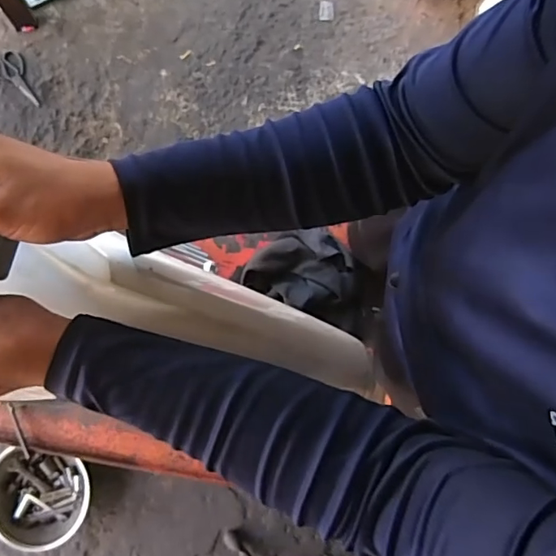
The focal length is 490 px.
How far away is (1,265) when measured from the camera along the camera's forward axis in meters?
0.309

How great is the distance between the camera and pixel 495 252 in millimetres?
320

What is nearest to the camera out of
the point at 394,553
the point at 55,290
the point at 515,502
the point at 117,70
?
the point at 515,502

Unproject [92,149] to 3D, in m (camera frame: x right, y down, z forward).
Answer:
(-0.582, -0.405, 1.449)

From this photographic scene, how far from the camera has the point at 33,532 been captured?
1263 mm

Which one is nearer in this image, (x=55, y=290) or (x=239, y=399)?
(x=239, y=399)

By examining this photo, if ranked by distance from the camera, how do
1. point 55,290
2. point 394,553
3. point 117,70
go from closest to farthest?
point 394,553 → point 55,290 → point 117,70

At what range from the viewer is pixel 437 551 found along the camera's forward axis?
29.5 centimetres

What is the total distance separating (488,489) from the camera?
0.292 metres

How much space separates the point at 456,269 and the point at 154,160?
22.3 centimetres

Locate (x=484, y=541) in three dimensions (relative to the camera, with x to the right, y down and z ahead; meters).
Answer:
(0.100, 0.130, 0.279)

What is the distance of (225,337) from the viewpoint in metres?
0.408

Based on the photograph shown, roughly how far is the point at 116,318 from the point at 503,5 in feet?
1.117

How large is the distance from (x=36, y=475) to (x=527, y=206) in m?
1.410

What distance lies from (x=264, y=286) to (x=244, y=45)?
0.925 m

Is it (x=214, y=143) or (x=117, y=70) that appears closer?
(x=214, y=143)

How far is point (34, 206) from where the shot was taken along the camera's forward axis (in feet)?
0.915

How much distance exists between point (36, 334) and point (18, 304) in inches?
0.99

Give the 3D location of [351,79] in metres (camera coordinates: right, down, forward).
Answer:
(0.220, -0.632, 1.539)

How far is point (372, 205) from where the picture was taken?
400 mm

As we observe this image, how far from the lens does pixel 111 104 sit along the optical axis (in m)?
1.442

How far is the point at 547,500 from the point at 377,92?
0.271 metres

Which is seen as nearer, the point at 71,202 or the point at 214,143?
the point at 71,202
